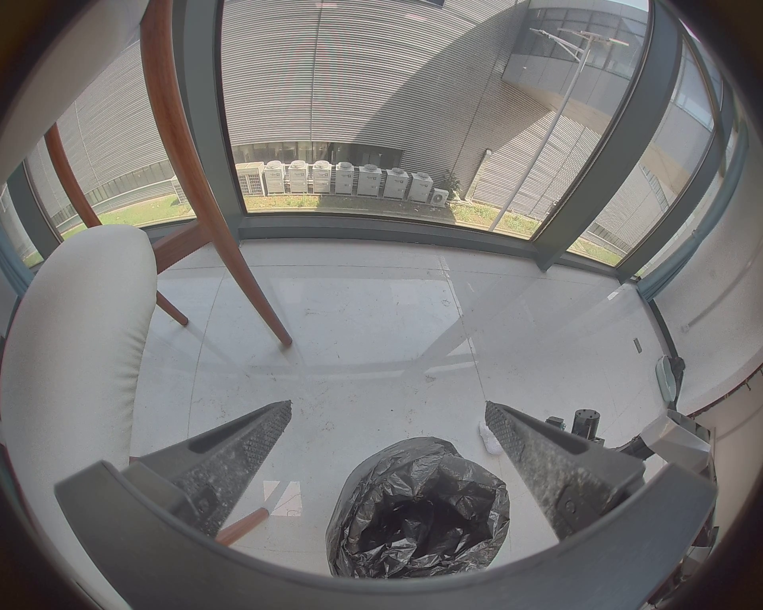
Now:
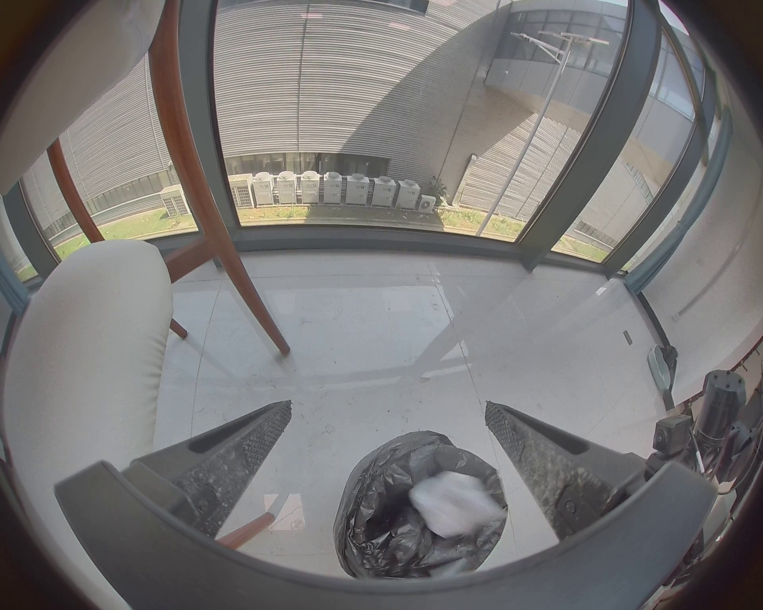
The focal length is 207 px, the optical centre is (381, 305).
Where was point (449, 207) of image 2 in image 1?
[462, 202]
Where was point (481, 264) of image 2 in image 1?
[492, 262]
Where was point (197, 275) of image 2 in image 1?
[200, 262]
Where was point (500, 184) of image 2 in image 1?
[515, 181]
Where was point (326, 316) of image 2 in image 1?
[332, 308]
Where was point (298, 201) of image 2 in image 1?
[309, 191]
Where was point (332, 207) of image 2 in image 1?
[344, 197]
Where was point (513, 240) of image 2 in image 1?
[526, 237]
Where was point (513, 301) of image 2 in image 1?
[524, 302]
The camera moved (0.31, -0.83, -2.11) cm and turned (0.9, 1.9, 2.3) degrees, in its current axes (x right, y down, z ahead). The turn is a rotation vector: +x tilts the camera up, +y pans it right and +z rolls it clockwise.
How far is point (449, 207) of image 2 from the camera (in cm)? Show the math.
Match in image 1: (462, 202)
Lens distortion: too large to triangulate
Estimated depth ≈ 77.2 cm
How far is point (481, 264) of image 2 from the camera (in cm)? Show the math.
Match in image 1: (492, 262)
Lens distortion: too large to triangulate
Estimated depth ≈ 90.6 cm
